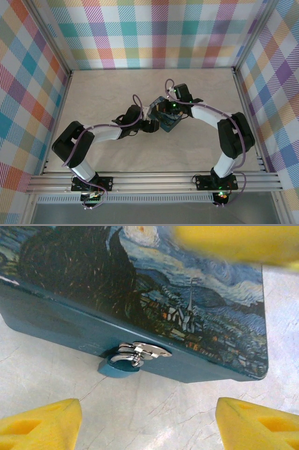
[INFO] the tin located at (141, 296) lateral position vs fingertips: 4 mm left.
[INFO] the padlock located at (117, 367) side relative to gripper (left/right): Left.
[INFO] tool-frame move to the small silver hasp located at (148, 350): 0 mm right, 24 mm up and 17 mm forward.
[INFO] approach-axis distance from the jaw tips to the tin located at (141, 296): 21 mm.
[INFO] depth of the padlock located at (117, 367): 122 mm.
